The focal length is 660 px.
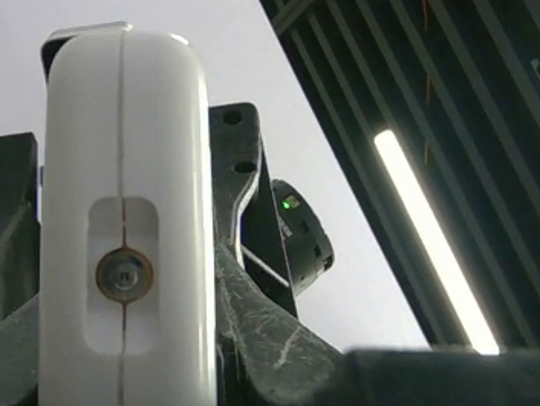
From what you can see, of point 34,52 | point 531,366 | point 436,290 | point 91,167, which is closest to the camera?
point 531,366

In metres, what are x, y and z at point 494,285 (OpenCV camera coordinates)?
(0.930, 0.345, 2.981)

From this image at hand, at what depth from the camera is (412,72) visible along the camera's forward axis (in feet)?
9.439

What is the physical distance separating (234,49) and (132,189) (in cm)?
104.8

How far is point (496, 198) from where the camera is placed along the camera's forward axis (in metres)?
2.767

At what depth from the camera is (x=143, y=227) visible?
0.201 feet

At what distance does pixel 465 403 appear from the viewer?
0.123ft

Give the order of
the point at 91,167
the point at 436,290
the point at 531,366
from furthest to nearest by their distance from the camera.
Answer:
the point at 436,290, the point at 91,167, the point at 531,366

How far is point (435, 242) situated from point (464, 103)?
1.962ft

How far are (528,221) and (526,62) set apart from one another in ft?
2.081

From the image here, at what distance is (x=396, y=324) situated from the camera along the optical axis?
109.6cm

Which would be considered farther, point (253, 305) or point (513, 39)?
point (513, 39)

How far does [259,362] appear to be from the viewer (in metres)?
0.082

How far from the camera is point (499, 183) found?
109.97 inches

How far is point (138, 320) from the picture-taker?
6.0 cm

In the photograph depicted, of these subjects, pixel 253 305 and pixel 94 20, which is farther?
pixel 94 20

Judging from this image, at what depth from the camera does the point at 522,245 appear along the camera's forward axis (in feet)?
9.137

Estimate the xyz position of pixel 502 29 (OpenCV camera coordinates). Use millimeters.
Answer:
(862, -656, 2620)

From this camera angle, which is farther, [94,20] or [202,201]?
[94,20]

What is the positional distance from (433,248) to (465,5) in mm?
1011

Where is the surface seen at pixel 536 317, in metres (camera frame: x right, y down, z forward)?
(1.062, 0.462, 2.899)

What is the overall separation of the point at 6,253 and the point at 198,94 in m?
0.149

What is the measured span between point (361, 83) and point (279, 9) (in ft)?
1.807
